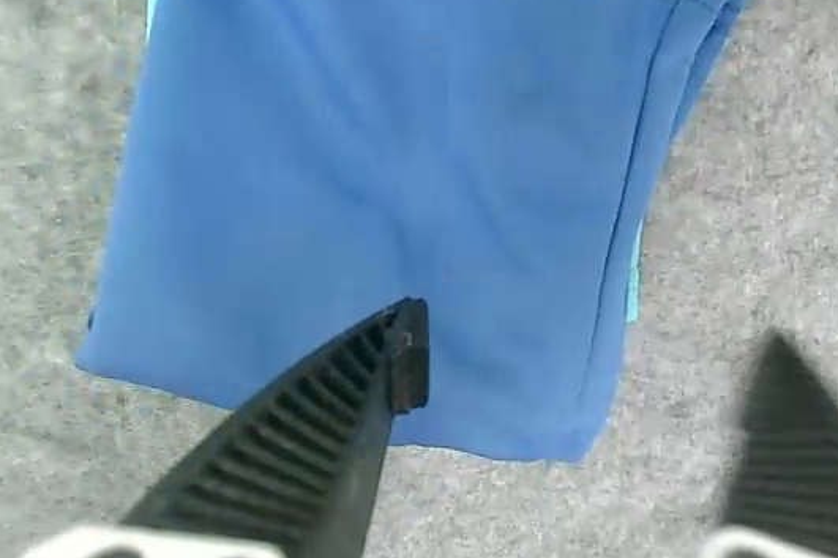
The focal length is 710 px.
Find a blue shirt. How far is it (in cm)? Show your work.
Location: (422, 98)
Opposite edges: (143, 75), (664, 155)
Size in pixels = sqrt((664 - 143)^2 + (155 - 75)^2) = 527 px
Physical size ≈ 13.5 cm
Distance = focal length * physical size / size in pixels = 710 * 13.5 / 527 = 18.2 cm
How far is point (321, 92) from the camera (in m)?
0.18
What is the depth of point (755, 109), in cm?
23.6
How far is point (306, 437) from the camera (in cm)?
9.6
